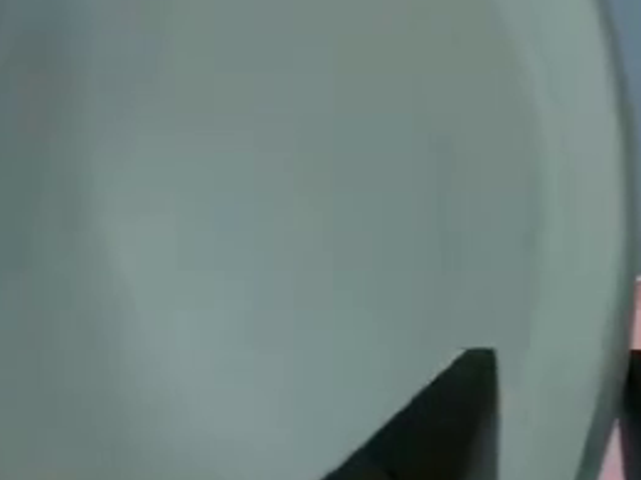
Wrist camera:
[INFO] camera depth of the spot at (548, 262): 4.3 inches.
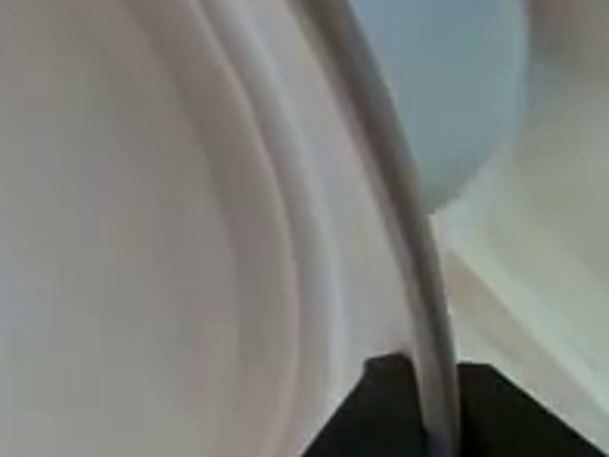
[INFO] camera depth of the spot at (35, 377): 6.0 inches.
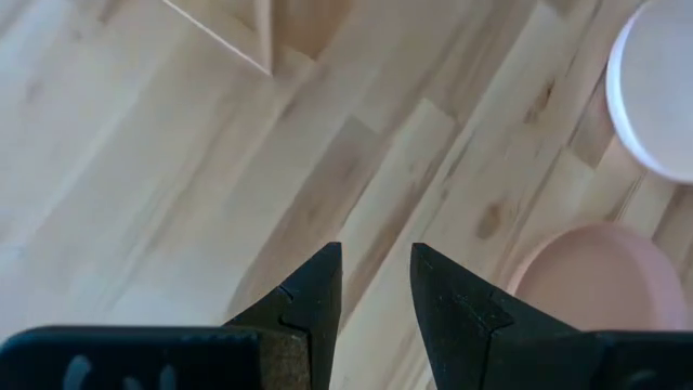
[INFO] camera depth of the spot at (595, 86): 13.0 inches.
